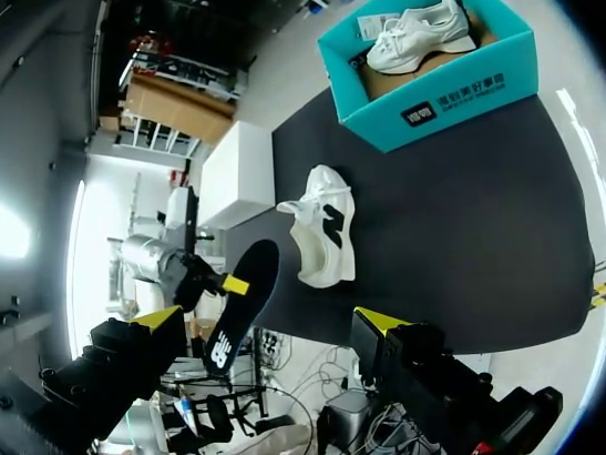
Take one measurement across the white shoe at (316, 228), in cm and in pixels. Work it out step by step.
Physical size ≈ 14.1 cm
Edge pixels: (293, 236), (352, 217)
Size in the image = √((352 − 293)² + (236 − 217)²) = 62 px
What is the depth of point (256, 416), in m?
1.87
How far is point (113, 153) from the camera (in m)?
4.12
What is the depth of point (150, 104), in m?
2.91
